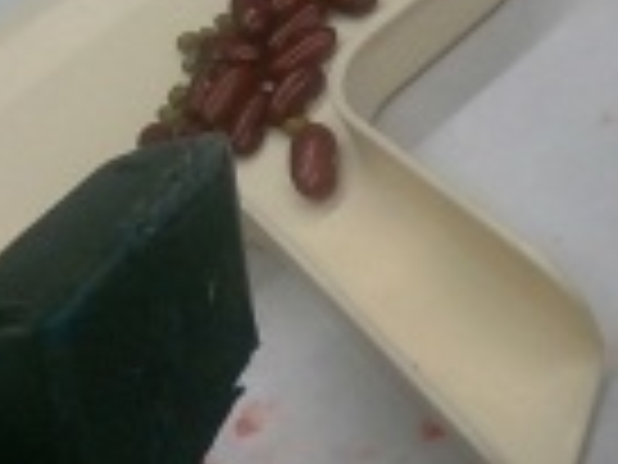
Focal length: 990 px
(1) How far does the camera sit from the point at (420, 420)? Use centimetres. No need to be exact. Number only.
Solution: 16
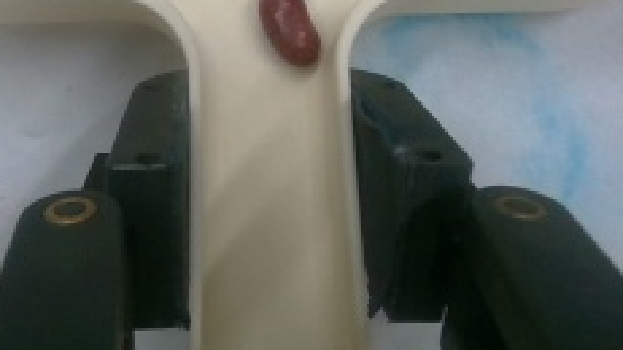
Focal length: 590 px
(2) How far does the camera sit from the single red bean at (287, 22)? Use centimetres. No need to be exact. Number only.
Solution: 10
